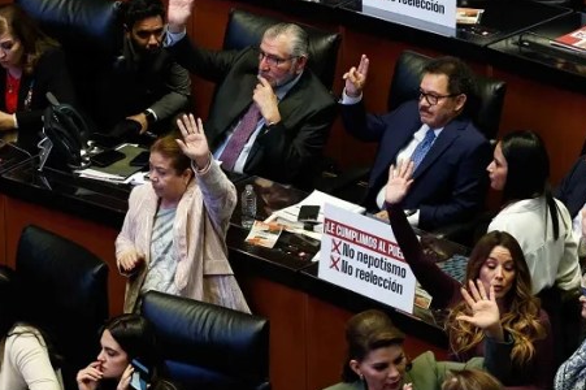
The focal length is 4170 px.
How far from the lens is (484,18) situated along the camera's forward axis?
15.7 meters

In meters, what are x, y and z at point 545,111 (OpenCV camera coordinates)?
(0.91, -0.30, 14.96)

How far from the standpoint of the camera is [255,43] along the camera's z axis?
15516 mm

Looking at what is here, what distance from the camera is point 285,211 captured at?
547 inches

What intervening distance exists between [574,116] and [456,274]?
221 centimetres

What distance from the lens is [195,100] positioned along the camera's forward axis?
54.0ft

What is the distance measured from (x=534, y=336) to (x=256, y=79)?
3.91m

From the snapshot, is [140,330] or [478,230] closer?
[140,330]

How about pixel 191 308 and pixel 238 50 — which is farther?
pixel 238 50

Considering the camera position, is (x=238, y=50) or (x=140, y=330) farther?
(x=238, y=50)

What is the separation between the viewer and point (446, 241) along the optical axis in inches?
523

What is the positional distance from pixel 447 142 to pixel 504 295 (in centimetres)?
262

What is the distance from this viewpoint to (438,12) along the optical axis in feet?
50.4

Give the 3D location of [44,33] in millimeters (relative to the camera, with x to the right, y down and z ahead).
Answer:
(-953, -622, 16036)

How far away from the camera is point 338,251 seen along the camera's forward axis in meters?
12.8

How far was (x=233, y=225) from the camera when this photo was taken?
13.7 metres

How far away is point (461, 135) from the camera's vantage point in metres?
13.9

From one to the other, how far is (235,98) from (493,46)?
3.13 feet

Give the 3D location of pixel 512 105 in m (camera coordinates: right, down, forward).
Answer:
(0.80, -0.32, 15.13)

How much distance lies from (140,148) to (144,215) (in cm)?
150

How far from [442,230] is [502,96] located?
61 centimetres
